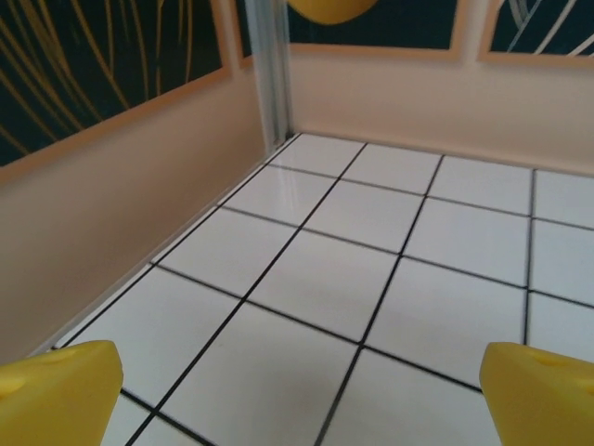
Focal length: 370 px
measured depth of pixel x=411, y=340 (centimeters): 25.6
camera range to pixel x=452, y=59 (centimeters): 42.6
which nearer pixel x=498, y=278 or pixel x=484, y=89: pixel x=498, y=278
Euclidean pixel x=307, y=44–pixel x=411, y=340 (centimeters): 41.2
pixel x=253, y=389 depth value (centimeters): 23.6
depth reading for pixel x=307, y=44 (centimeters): 49.8
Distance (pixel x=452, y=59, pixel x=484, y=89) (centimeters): 5.1
